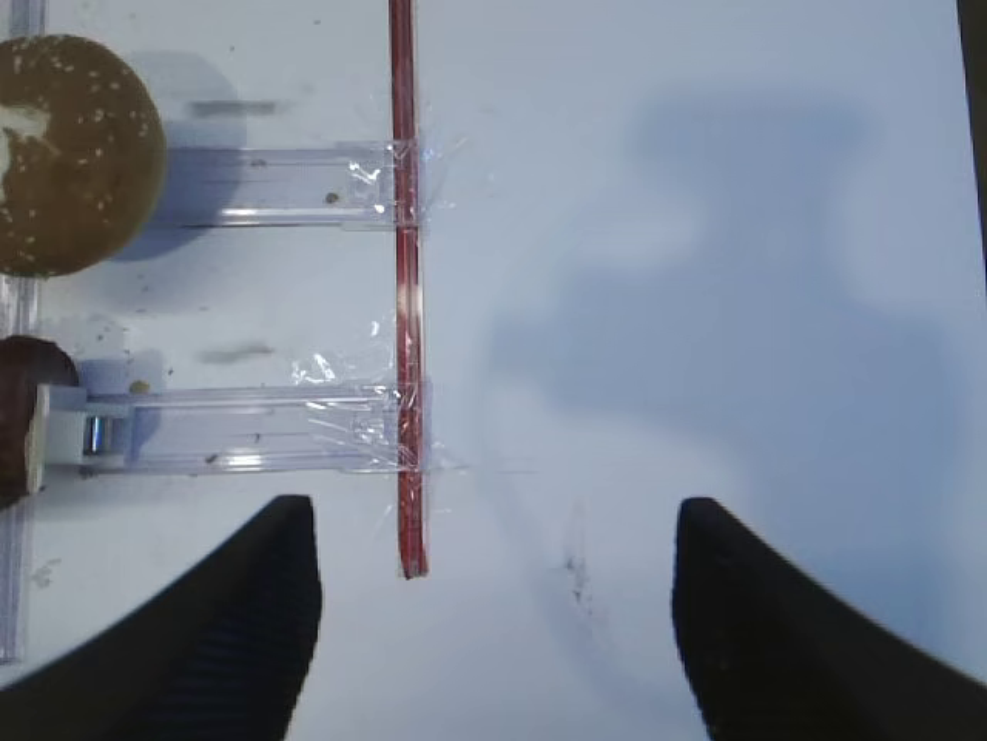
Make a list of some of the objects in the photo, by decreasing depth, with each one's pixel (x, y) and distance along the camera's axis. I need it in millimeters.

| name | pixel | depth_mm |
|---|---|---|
| clear plastic rail | [352, 186] | 338 |
| red wooden stick | [409, 307] | 335 |
| clear plastic rail | [336, 426] | 328 |
| dark brown round object | [26, 363] | 274 |
| brown round object | [84, 144] | 260 |

